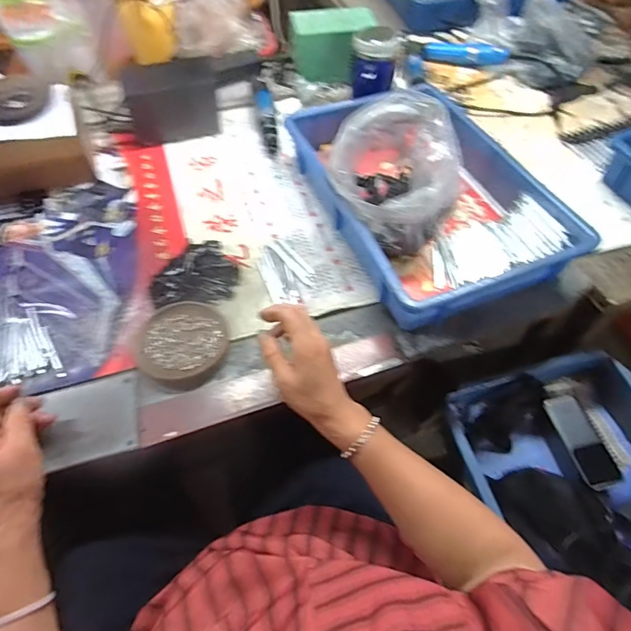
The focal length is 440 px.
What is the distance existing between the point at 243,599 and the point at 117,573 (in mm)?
235

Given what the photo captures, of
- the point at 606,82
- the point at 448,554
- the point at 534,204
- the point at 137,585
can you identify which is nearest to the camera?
the point at 448,554

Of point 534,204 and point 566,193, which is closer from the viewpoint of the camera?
point 534,204

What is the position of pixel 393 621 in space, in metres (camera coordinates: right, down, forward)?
(0.049, 0.191, 0.272)

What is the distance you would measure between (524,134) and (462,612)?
31.68 inches

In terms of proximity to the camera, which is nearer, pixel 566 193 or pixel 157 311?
pixel 157 311

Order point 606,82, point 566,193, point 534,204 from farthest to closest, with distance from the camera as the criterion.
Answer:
point 606,82 → point 566,193 → point 534,204

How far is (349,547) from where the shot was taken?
459 millimetres

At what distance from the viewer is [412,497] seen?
1.375ft

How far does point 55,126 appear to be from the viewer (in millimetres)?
658

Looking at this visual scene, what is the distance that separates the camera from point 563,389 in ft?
2.25

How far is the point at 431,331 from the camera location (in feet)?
1.83

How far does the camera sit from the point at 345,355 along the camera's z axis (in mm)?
552

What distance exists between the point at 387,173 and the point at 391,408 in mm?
599

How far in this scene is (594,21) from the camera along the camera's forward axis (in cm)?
106.7

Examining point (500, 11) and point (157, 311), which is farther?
point (500, 11)

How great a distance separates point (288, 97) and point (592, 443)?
31.44 inches

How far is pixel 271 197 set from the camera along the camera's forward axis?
0.72 m

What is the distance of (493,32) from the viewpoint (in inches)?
35.90

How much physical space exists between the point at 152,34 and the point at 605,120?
90.4cm

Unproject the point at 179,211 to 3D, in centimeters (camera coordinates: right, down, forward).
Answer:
(-21.7, -16.6, 69.7)

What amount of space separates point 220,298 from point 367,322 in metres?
0.20

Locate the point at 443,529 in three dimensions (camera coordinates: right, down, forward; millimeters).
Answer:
(117, 197, 401)
